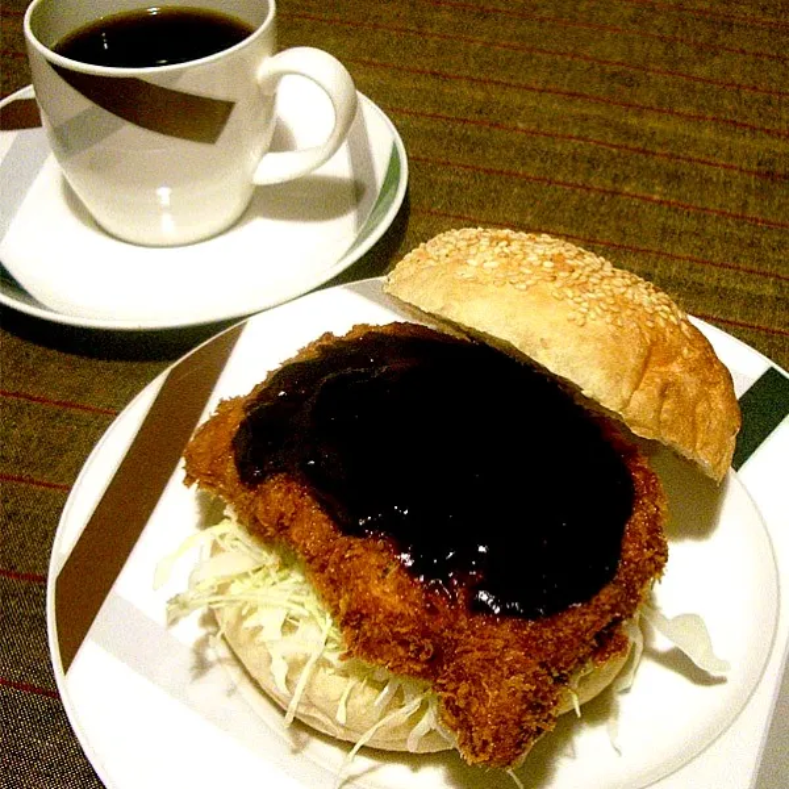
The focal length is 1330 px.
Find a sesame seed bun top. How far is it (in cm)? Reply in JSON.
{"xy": [581, 332], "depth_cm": 32.3}
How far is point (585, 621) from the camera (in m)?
0.307
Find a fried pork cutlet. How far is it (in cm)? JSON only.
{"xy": [399, 572], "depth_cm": 31.0}
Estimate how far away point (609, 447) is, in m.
0.336
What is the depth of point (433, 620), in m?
0.306
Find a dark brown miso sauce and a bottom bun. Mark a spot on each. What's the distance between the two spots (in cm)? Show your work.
Dark brown miso sauce: at (447, 466), depth ≈ 31.4 cm
Bottom bun: at (364, 692), depth ≈ 31.7 cm
Gap across the image ≈ 5.8 cm
Depth gap = 31.7 - 31.4 = 0.3 cm
Straight-line distance = √(gap across the image² + depth gap²) = √(5.8² + 0.3²) = 5.8 cm
